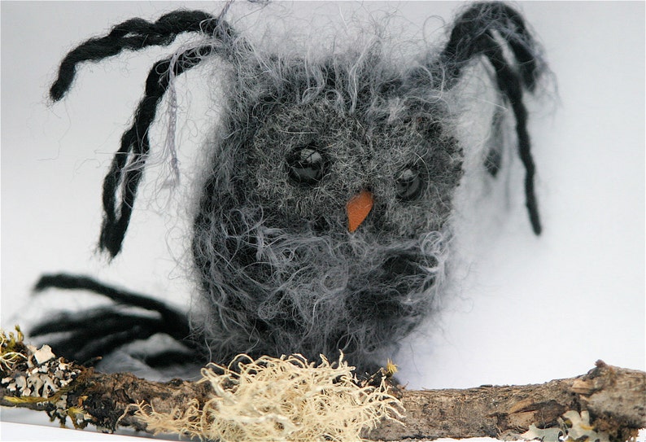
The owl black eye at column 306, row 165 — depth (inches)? Approx. 7.0 in
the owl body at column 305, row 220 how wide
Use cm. Approx. 5.0 cm
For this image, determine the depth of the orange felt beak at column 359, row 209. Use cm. Approx. 17.8 cm
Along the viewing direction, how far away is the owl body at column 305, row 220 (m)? Approx. 0.180 m
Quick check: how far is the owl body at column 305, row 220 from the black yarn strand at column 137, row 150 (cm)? Approx. 3.7 cm
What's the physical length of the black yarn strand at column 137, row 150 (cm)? Approx. 4.4 cm
